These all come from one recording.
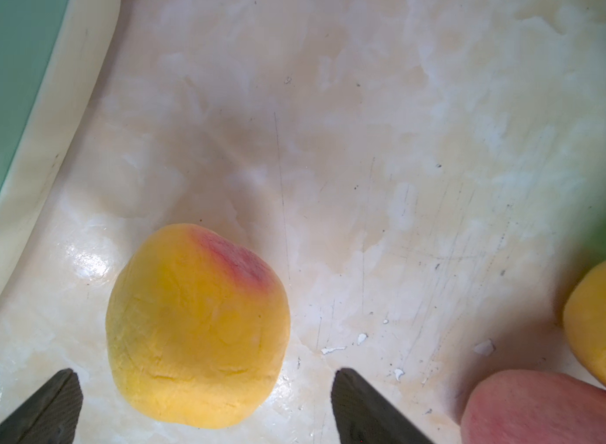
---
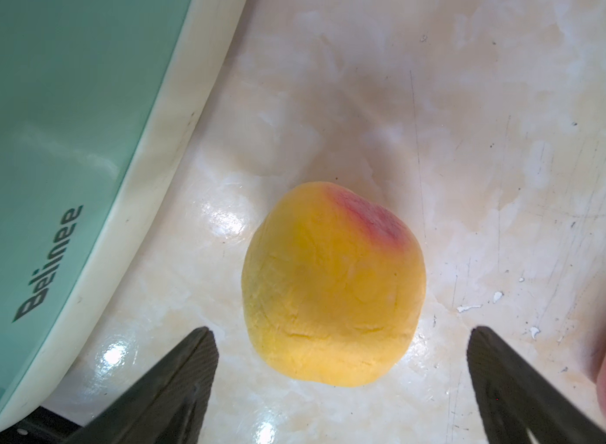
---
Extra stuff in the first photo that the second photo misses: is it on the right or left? right
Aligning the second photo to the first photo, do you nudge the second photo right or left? left
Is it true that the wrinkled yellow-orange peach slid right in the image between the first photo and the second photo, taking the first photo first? yes
